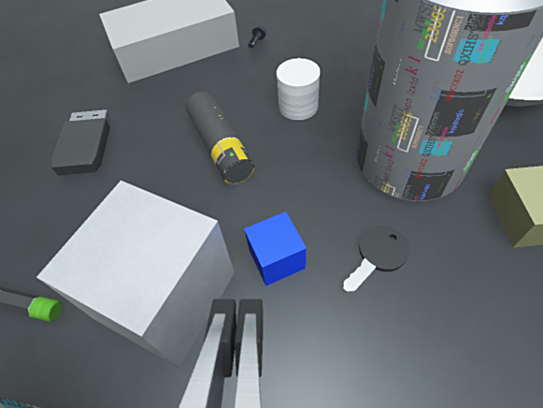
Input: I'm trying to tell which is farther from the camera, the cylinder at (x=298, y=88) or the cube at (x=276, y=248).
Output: cylinder
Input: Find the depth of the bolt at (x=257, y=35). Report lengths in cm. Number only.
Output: 32.1
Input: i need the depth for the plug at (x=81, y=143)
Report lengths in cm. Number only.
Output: 26.0
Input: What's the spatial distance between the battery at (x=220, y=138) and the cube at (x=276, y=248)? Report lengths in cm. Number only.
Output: 8.5
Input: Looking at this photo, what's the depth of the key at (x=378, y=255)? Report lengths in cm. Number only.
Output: 20.9
